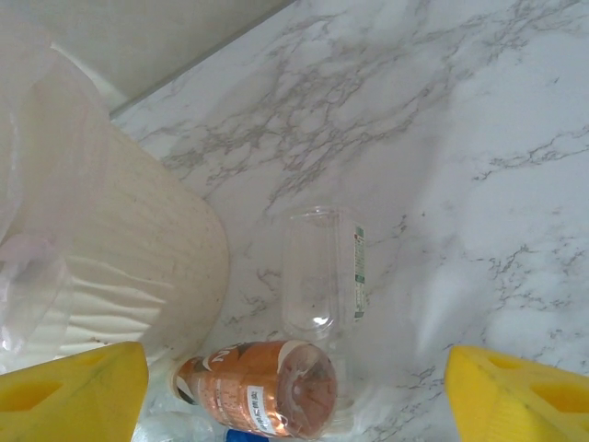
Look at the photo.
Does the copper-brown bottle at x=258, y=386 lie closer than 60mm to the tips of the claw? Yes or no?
No

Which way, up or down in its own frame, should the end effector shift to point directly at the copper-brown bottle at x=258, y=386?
Down

